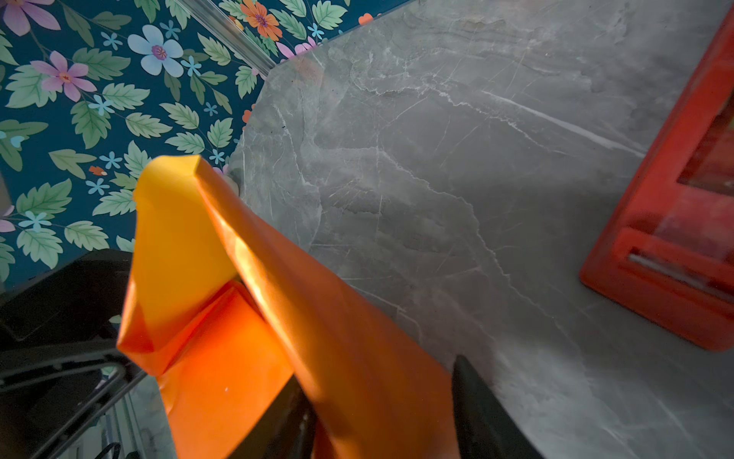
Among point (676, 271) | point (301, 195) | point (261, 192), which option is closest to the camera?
point (676, 271)

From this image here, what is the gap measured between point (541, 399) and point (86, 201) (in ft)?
2.51

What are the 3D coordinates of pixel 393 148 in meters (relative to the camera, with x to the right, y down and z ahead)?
(0.016, -0.079, 0.291)

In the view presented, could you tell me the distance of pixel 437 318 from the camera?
0.20 m

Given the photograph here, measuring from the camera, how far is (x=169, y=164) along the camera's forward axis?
91mm

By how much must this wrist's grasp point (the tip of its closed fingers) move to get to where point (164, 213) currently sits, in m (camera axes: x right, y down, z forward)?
(-0.083, -0.054, 0.003)

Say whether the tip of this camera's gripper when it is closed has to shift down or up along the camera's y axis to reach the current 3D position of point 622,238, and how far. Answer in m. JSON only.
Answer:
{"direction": "up", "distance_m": 0.045}

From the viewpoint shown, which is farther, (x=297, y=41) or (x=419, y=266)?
(x=297, y=41)

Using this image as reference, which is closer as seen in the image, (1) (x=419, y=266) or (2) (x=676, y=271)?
(2) (x=676, y=271)

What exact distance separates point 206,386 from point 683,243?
217 mm

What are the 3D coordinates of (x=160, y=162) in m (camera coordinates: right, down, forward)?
(-0.078, -0.020, 0.091)

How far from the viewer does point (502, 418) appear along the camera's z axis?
2.47 inches

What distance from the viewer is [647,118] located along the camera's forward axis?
0.17m

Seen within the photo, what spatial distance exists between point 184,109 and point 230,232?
69.6 centimetres

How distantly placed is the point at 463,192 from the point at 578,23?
0.524 feet

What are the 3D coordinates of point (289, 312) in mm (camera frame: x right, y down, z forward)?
(-26, 24, 75)

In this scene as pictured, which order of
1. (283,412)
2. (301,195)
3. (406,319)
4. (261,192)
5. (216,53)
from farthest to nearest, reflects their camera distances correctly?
1. (216,53)
2. (261,192)
3. (301,195)
4. (406,319)
5. (283,412)

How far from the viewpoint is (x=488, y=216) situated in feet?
0.68

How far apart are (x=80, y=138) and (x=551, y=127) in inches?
29.84

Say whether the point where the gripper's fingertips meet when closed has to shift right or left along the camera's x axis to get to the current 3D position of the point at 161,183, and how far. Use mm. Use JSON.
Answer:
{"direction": "left", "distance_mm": 80}

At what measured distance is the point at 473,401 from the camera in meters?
0.07

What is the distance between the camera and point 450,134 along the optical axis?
0.828 ft

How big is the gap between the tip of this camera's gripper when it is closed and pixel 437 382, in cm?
2.8

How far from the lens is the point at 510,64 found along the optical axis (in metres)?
0.24

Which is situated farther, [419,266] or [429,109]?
[429,109]

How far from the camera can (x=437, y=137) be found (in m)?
0.26

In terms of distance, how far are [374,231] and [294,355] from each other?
202 millimetres
